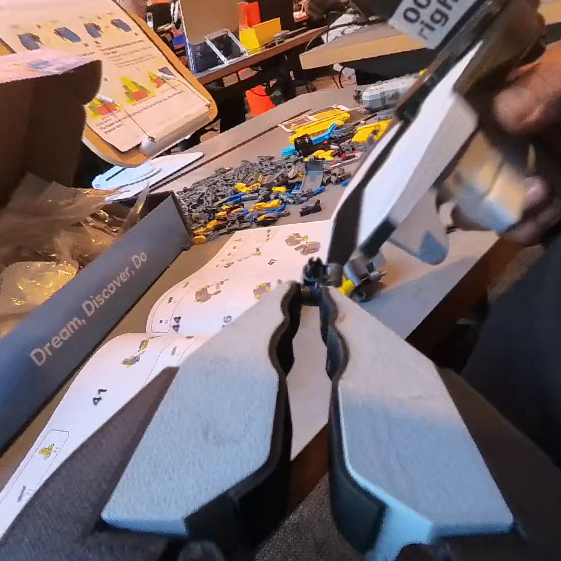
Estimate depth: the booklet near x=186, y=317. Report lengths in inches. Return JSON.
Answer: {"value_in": 12.9}
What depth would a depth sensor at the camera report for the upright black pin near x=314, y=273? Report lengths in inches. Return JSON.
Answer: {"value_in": 5.9}
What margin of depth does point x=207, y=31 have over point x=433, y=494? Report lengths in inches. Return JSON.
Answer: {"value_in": 84.2}
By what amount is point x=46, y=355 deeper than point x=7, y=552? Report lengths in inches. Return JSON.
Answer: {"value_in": 9.8}
